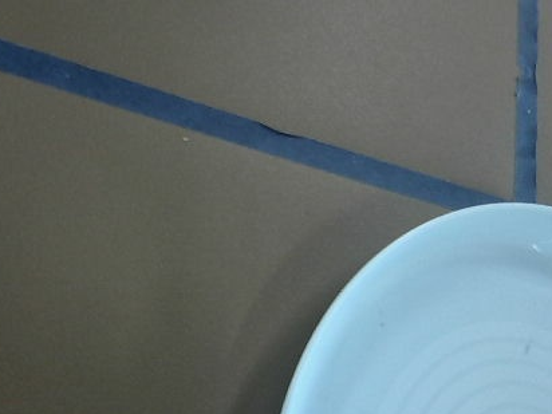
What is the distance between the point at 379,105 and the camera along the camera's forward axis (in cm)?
22.3

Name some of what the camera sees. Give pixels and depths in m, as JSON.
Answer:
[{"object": "plate", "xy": [478, 401], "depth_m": 0.200}]

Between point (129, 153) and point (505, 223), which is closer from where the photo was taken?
point (129, 153)

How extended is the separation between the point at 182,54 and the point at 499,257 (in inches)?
4.81

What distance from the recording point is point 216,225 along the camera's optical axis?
0.19m

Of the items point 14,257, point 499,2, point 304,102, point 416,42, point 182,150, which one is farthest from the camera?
point 499,2

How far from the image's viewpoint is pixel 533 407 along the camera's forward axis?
208 mm

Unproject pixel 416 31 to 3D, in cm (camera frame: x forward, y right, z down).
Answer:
(23.7, 5.2, -6.5)

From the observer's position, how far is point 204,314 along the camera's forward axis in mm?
180

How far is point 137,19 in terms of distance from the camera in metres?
0.20

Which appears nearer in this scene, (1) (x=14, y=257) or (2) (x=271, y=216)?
(1) (x=14, y=257)

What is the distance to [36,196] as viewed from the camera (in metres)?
0.17

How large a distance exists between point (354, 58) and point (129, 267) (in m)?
0.11

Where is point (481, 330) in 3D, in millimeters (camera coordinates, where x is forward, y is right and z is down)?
(206, 66, 40)

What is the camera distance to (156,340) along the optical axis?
0.567 ft

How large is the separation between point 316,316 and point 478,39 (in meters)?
0.13

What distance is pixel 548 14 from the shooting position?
0.871 ft

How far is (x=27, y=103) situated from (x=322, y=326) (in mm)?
105
